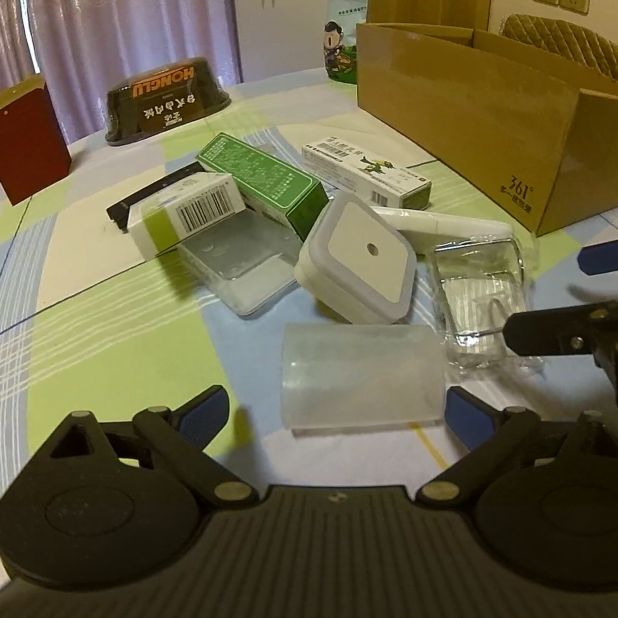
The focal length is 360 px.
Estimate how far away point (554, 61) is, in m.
0.315
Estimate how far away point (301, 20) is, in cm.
68.7
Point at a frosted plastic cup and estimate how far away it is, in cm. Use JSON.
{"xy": [344, 374], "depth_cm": 15.1}
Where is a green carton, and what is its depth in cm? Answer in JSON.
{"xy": [278, 189], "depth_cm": 20.5}
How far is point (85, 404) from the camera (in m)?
0.168
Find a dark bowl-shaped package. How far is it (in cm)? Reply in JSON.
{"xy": [167, 97], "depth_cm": 41.1}
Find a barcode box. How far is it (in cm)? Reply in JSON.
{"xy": [341, 164], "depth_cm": 28.5}
